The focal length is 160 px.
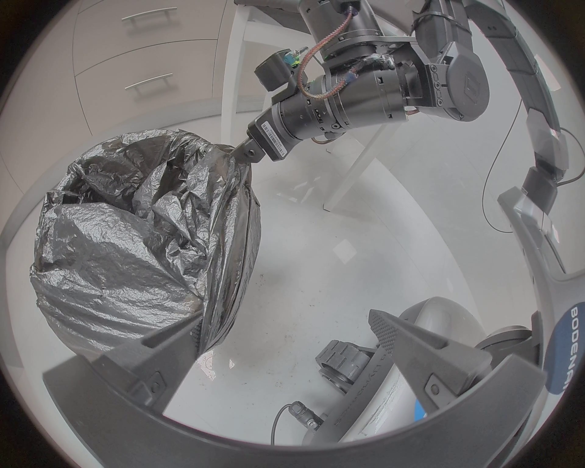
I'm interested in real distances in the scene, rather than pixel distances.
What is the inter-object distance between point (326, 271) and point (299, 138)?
330 mm

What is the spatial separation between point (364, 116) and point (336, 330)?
1.344 feet

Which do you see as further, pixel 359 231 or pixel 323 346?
pixel 359 231

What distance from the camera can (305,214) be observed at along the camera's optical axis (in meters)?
0.47

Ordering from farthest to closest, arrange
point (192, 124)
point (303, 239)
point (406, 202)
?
1. point (406, 202)
2. point (192, 124)
3. point (303, 239)

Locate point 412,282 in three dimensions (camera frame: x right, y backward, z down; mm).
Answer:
(461, -499, 188)

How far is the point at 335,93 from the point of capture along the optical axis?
9.4 centimetres

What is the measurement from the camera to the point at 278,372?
258 mm

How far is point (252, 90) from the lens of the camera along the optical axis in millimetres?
526

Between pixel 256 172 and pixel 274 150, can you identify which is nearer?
pixel 274 150

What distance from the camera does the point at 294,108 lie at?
126 mm

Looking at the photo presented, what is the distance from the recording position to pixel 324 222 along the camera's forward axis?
1.566 feet

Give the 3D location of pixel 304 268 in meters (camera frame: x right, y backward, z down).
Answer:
(0.030, -0.387, 0.087)

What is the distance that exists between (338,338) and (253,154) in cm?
41.4

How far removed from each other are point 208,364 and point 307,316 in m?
0.23

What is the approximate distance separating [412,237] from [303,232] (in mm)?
557

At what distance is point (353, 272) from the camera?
432 mm

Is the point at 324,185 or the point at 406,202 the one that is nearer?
the point at 324,185

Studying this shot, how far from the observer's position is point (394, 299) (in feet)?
1.44

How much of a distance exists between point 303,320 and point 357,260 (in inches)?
9.63

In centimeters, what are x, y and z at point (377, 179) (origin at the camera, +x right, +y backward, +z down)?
(44.4, -73.3, -28.2)

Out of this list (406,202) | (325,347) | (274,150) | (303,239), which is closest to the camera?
(274,150)

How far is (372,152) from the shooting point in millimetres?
308
